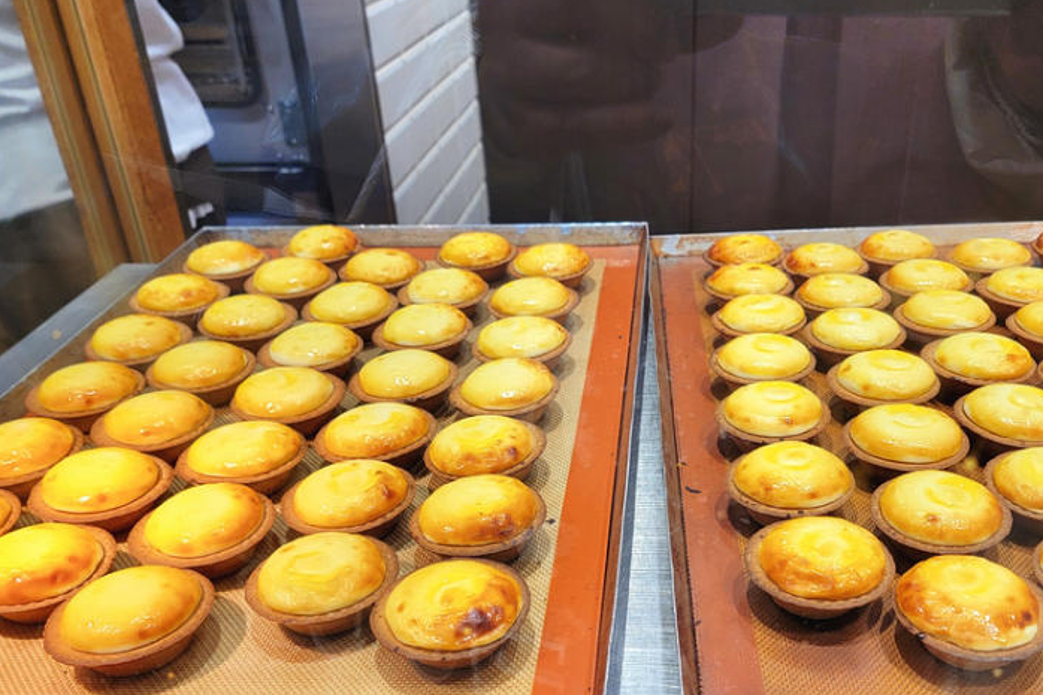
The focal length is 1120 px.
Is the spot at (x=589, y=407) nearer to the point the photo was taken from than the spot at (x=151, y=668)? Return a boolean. false
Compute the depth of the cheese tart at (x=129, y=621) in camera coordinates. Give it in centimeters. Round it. 45 centimeters
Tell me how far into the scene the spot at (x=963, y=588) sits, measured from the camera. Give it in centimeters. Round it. 45 centimeters
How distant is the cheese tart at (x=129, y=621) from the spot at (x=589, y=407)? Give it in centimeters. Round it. 26 centimeters
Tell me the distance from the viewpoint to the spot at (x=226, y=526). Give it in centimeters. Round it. 50 centimeters
